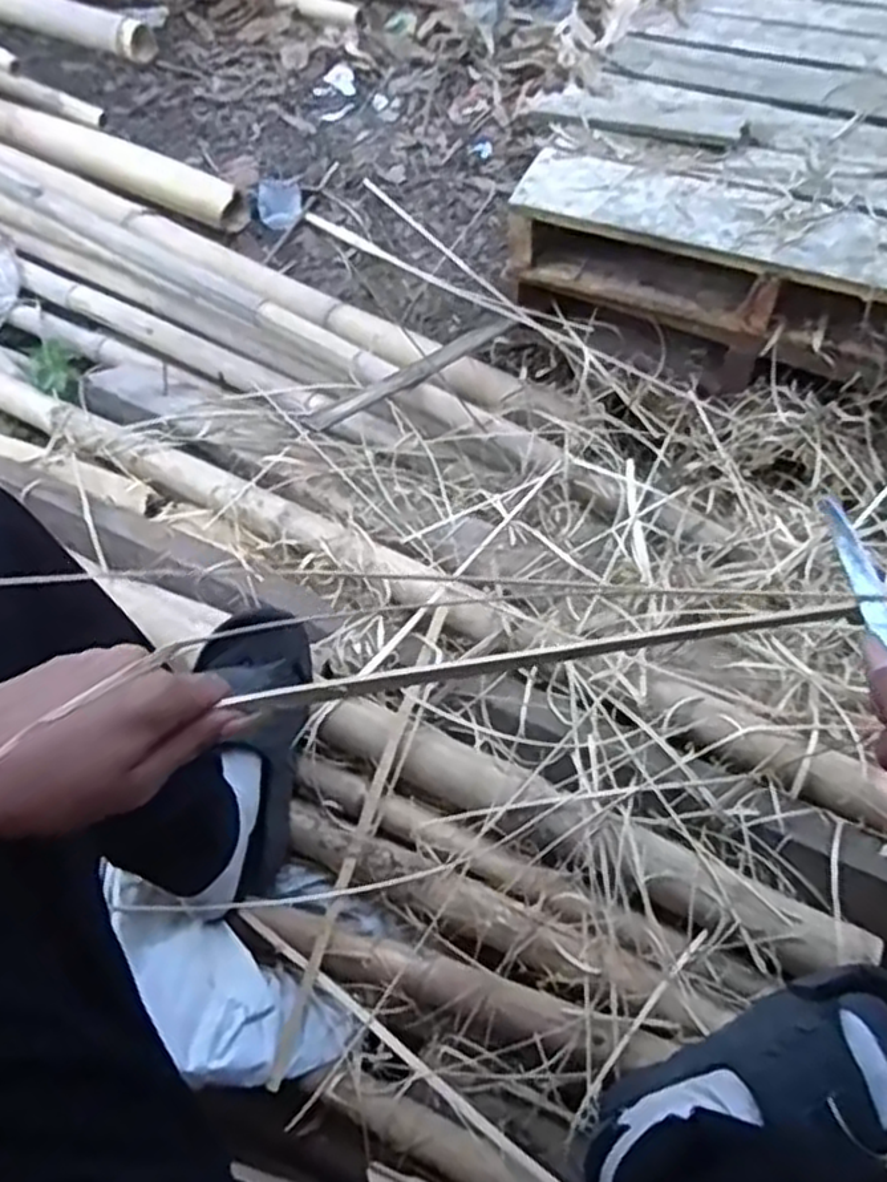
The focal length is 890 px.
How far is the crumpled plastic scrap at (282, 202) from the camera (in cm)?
162.5
